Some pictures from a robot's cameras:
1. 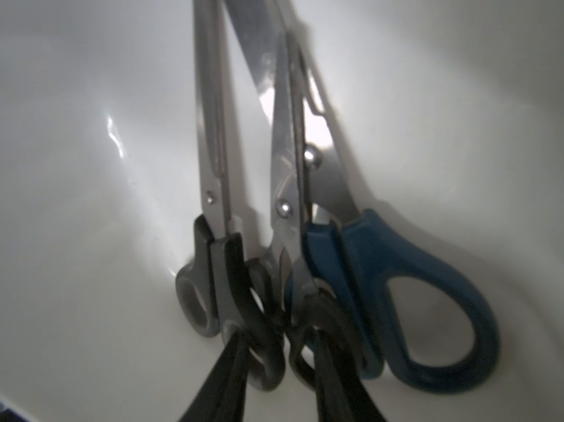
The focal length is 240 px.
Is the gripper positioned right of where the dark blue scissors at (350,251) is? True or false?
false
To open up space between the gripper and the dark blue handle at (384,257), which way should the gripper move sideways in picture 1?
left
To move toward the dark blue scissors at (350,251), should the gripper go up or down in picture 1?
up
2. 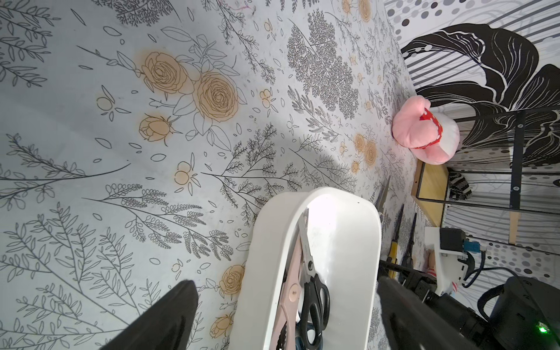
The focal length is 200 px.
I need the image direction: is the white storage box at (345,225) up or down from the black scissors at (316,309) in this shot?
up
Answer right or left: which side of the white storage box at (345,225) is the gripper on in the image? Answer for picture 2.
left
